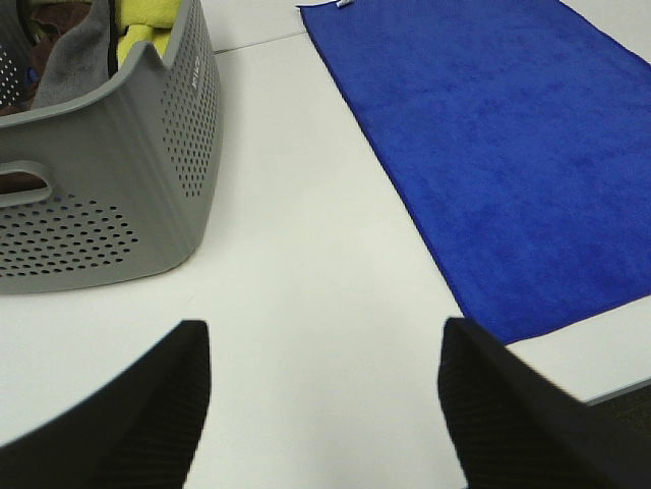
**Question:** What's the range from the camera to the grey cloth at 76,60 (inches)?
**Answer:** Around 19.1 in.

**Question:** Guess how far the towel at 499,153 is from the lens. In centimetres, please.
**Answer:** Looks like 51.4 cm.

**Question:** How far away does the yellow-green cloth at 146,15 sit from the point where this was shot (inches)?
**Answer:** 19.6 in.

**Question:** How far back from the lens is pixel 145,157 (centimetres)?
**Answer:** Around 36.7 cm.

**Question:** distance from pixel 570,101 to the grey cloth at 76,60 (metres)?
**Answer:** Roughly 0.511 m.

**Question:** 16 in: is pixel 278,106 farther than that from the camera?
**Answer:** Yes

